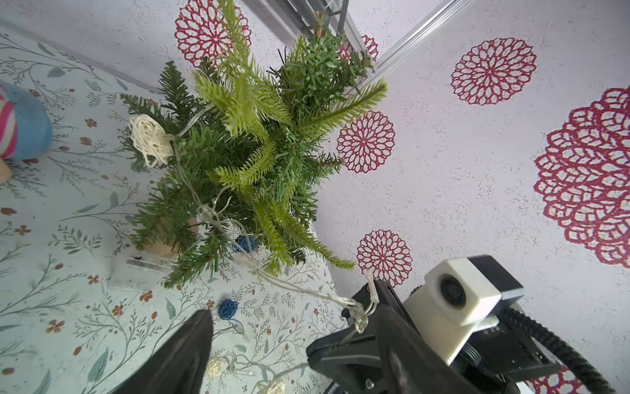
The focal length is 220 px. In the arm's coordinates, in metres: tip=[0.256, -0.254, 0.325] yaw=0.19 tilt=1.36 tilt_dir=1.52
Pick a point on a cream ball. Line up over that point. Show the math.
Cream ball: pixel (150, 140)
Where the gripper would land: (87, 387)
Error right in the picture ≈ -0.085 m, after correcting for the viewing angle (in raw pixels, the point is right of the landing spot)
Error up in the picture ≈ 0.128 m
Picture right, in the arm's axes = (cos(yaw), sin(yaw)) = (cos(0.19), sin(0.19)) = (0.982, 0.189)
Picture up, in the arm's axes = (-sin(yaw), cos(yaw)) = (-0.189, 0.982)
Move = error right × picture right + error up × picture up = -0.085 × (0.982, 0.189) + 0.128 × (-0.189, 0.982) = (-0.108, 0.110) m
Target = tip + move = (0.256, -0.254) + (-0.108, 0.110) = (0.148, -0.144) m
Length of the move = √((-0.108)² + 0.110²) = 0.154 m
Lined up to begin with (within 0.02 m)? 0.154 ≥ 0.02, so no
